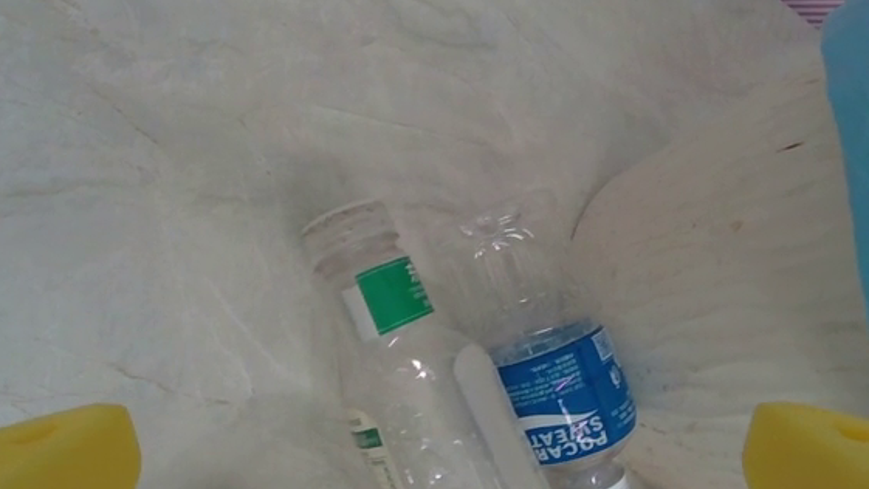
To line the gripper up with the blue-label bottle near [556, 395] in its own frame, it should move 51 millimetres right and 114 millimetres down.
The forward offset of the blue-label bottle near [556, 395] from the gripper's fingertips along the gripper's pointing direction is 130 millimetres.
